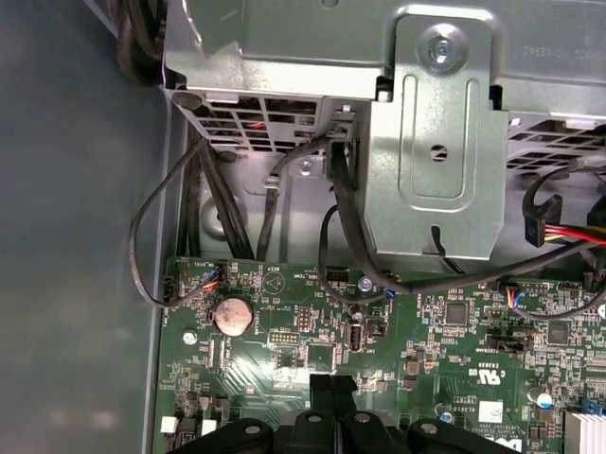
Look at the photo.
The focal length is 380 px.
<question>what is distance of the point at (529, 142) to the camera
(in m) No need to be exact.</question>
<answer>about 0.16 m</answer>
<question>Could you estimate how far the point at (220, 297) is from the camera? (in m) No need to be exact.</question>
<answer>about 0.21 m</answer>
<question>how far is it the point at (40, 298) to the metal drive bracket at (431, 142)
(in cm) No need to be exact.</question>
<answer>about 13 cm</answer>
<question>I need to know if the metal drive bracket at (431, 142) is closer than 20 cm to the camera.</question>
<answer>yes</answer>
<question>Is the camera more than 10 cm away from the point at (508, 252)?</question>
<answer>yes</answer>
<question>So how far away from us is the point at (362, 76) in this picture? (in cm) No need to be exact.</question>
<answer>about 13 cm</answer>
